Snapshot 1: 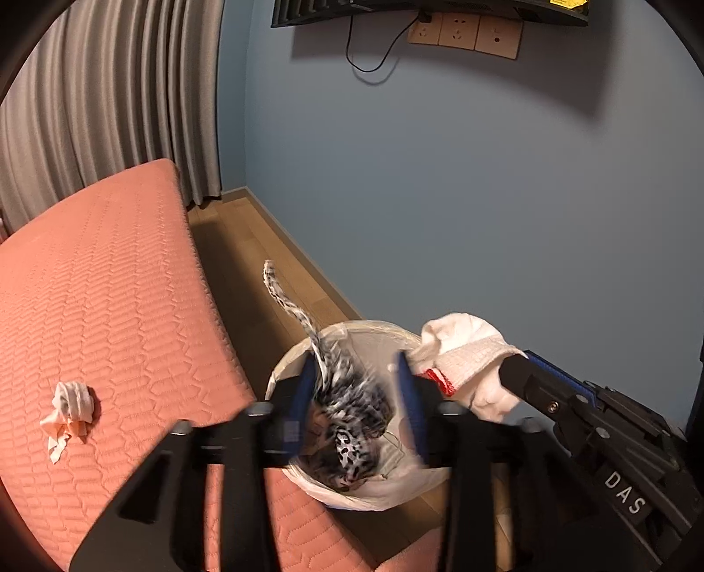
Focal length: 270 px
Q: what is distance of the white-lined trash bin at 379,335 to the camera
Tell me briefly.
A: 37.3cm from the camera.
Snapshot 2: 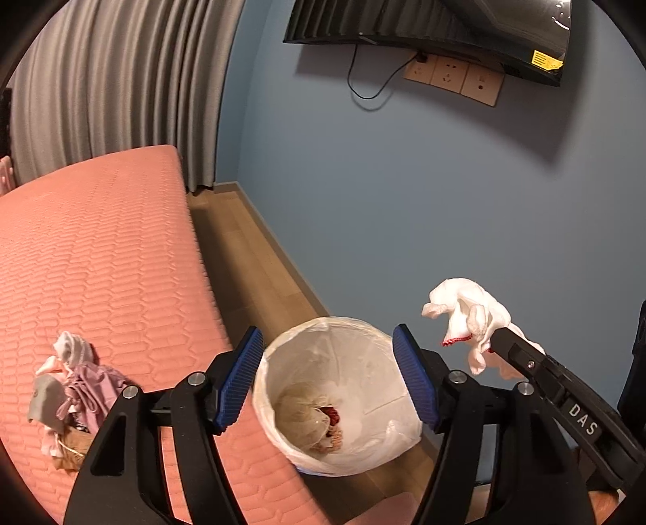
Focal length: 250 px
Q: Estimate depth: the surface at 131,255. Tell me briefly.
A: It's about 37.8cm away.
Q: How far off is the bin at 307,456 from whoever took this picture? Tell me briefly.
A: Close to 21.0cm.
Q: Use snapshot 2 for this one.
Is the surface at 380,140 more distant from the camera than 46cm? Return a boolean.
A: true
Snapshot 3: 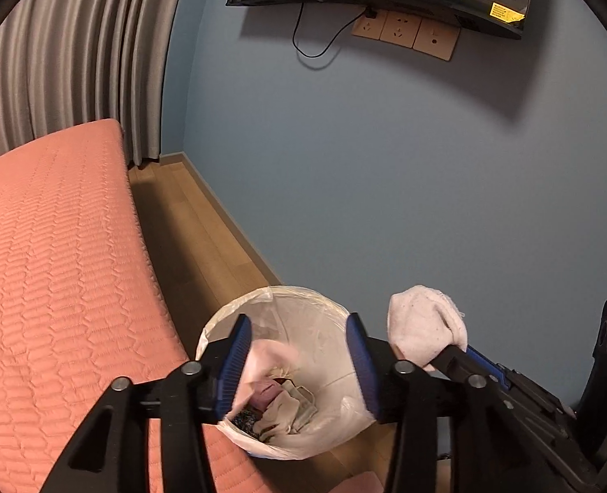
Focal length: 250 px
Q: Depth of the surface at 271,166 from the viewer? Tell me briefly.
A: It's about 81.5cm away.
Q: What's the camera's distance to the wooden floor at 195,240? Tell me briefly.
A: That's 108.0cm.
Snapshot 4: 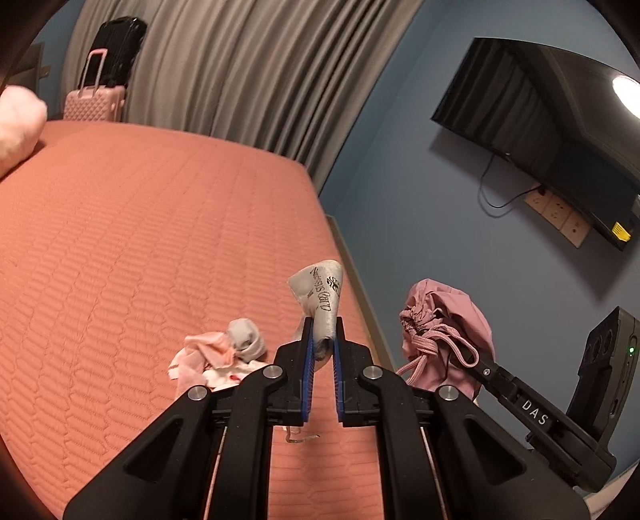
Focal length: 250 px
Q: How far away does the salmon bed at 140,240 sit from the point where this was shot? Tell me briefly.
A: Maybe 38.5cm.
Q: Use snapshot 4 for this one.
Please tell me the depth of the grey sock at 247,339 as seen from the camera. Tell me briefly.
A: That's 29.8cm.
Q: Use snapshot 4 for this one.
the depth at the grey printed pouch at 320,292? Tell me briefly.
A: 12.1cm, roughly.
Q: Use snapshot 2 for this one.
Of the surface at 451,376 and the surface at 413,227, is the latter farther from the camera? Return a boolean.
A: true
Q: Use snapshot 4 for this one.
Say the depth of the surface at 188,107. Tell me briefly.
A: 111.6cm, roughly.
